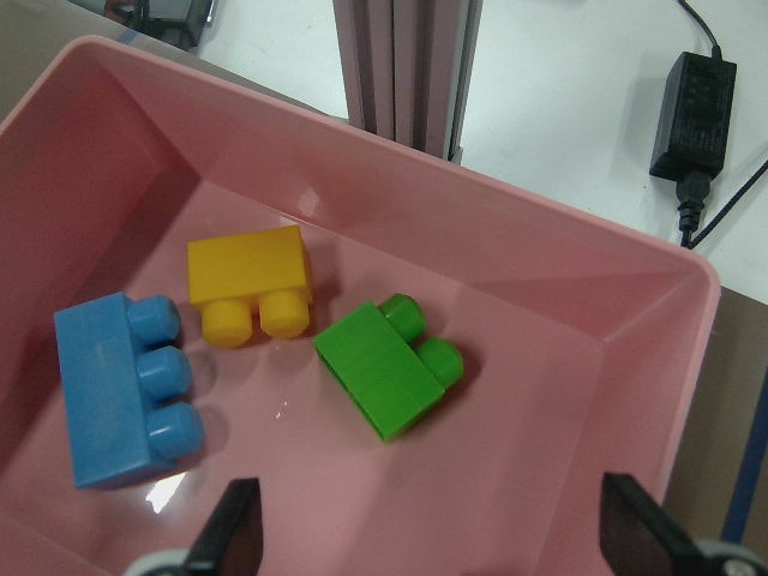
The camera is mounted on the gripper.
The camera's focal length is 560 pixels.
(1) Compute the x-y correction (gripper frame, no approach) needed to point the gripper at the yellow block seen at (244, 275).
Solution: Left: 0.090 metres / up: 0.048 metres.
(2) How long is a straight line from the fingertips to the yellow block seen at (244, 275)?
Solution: 0.183 metres.
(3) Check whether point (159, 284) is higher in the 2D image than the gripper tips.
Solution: Yes.
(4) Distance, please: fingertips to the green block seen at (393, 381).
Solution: 0.123 metres.
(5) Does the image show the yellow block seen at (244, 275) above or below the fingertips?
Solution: Above.
